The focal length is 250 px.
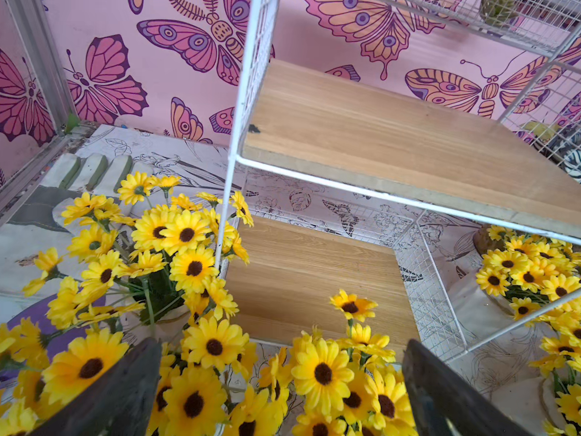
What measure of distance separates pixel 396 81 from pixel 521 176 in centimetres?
42.1

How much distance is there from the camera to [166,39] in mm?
453

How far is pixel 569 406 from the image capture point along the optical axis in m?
0.239

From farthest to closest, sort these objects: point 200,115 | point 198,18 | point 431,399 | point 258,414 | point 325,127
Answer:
point 200,115, point 198,18, point 325,127, point 258,414, point 431,399

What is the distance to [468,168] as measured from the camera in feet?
0.627

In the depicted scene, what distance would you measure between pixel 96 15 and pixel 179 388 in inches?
22.98

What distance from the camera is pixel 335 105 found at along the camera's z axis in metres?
0.218

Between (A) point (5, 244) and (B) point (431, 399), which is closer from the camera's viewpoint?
(B) point (431, 399)

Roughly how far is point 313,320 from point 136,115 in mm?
549

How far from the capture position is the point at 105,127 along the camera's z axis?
1.649 feet

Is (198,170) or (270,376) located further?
(198,170)

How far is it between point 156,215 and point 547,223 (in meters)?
0.280

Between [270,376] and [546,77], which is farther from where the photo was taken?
[546,77]

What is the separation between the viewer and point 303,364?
0.158 metres

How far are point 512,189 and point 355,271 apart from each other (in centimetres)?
25.3

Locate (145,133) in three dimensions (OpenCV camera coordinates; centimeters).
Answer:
(-31.8, -17.3, 52.5)

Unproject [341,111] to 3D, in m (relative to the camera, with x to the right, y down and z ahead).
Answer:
(0.043, -0.086, 0.210)

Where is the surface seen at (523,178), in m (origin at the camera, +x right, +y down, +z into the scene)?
(0.186, -0.029, 0.202)

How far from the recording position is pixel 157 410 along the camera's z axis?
0.491 ft

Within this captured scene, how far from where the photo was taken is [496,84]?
55.7cm

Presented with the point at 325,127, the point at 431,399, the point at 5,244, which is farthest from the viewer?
the point at 5,244

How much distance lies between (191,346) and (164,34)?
523mm

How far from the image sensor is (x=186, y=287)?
0.195 meters
